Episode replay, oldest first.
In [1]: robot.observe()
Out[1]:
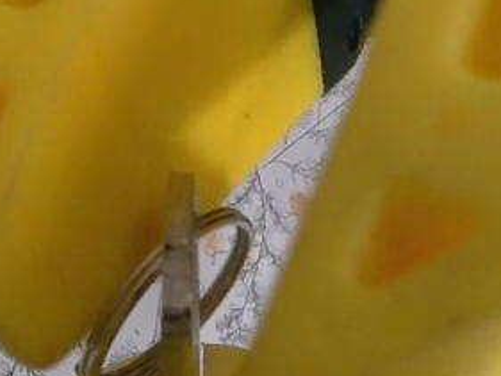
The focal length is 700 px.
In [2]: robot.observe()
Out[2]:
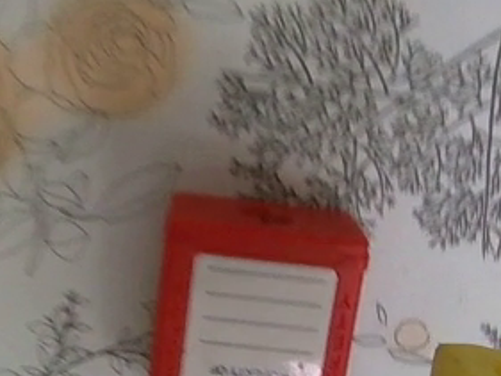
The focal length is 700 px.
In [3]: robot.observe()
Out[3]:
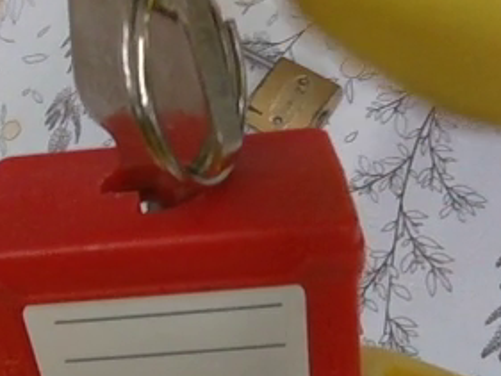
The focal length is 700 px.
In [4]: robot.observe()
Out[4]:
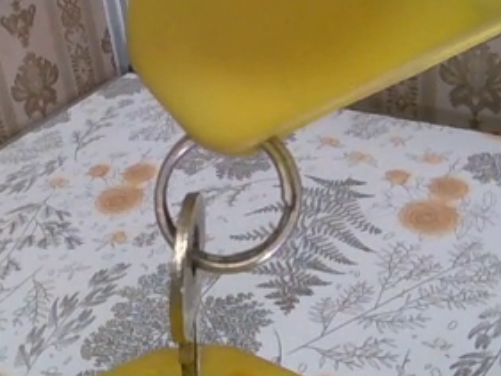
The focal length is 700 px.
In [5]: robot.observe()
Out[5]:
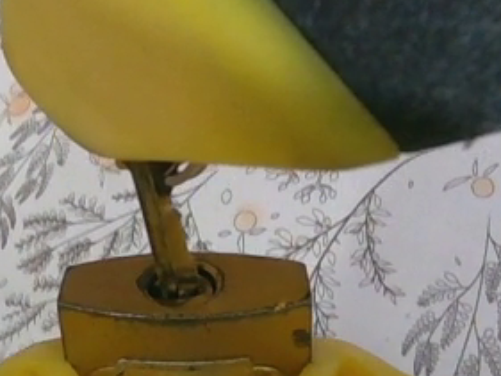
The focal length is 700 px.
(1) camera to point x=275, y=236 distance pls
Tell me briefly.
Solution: Looks like 10.7in.
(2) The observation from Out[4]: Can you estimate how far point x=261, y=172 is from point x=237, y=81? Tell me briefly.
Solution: Best guess: 20.5in.
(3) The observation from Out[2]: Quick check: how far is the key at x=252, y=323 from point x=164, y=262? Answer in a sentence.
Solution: It's about 0.8in.
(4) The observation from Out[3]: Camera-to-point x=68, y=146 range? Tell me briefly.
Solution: Estimated at 11.3in.
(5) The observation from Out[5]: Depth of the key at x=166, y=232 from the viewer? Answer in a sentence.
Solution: It's 3.4in away.
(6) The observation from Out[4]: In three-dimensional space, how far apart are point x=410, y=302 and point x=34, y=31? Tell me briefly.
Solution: approx 19.2in
